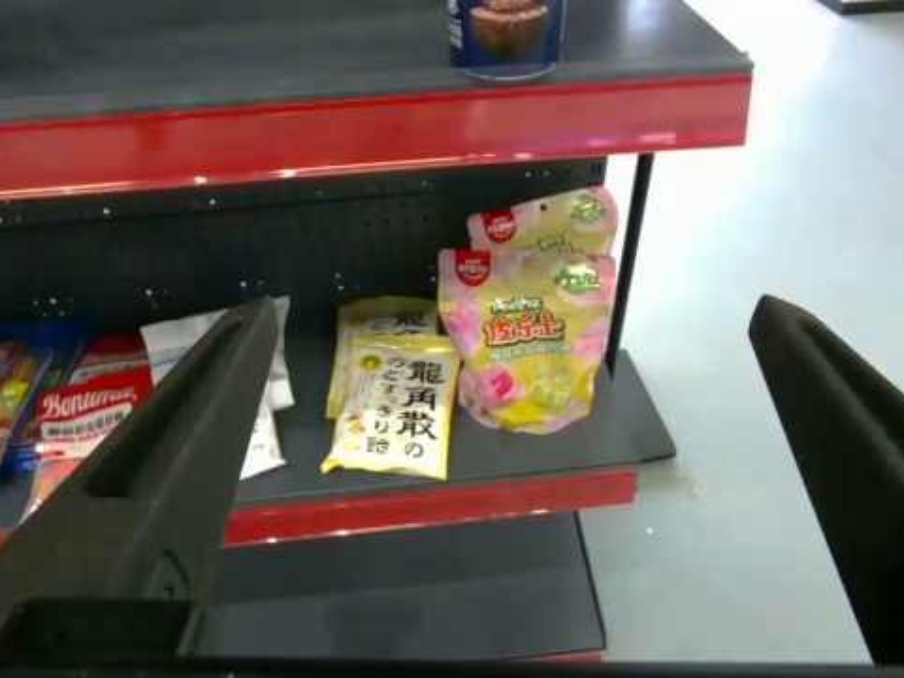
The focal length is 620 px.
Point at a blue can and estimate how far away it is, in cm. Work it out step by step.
Pixel: (505, 31)
Edges: (451, 39), (562, 39)
Size in the image = 562 - 451 = 111 px
Actual size ≈ 6.1 cm
Depth = focal length * actual size / size in the image = 620 * 6.1 / 111 = 34.1 cm
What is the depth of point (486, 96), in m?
0.34
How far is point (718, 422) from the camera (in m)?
1.30
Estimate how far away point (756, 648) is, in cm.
100.5
